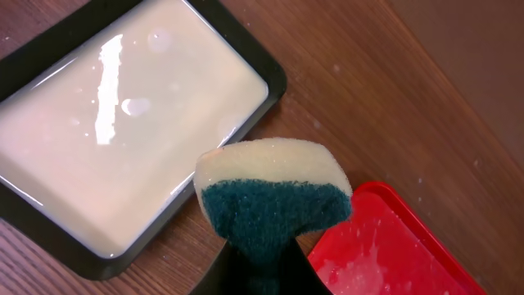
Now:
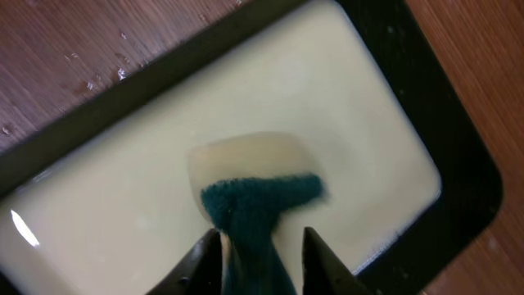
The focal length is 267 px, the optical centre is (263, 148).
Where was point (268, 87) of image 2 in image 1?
[141, 43]
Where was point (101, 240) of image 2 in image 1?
[46, 143]
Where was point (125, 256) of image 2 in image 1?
[64, 152]
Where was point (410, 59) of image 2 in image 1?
[220, 13]
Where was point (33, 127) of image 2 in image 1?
out of view
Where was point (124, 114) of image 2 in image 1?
[48, 64]
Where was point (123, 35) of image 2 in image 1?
[39, 22]
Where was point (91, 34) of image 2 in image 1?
[17, 22]
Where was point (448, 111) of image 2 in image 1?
[247, 38]
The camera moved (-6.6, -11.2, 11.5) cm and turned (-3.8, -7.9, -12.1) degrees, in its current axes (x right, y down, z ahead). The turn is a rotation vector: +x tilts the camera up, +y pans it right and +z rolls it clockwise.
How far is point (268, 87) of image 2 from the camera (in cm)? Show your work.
Same point in image 1: (141, 43)
Lens distortion: small
Without the rotation = (141, 43) rotated by (3.8, 7.9, 12.1) degrees = (205, 8)
Disparity in y = 8 − 87 = -79 px
Pixels from centre = 8 − 148 = -140 px
Depth = (focal length × move down − pixels from centre × move ahead) ÷ disparity = (267 × (-11.2) − (-140) × 11.5) ÷ (-79) = (-2990.4 − (-1610)) ÷ (-79) = -1380.4 ÷ (-79) = 17.5 cm
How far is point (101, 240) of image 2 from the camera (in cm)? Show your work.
Same point in image 1: (46, 143)
Lens distortion: small
Without the rotation = (46, 143) rotated by (3.8, 7.9, 12.1) degrees = (107, 89)
Disparity in y = 89 − 240 = -151 px
Pixels from centre = 89 − 148 = -59 px
Depth = (focal length × move down − pixels from centre × move ahead) ÷ disparity = (267 × (-11.2) − (-59) × 11.5) ÷ (-151) = (-2990.4 − (-678.5)) ÷ (-151) = -2311.9 ÷ (-151) = 15.3 cm
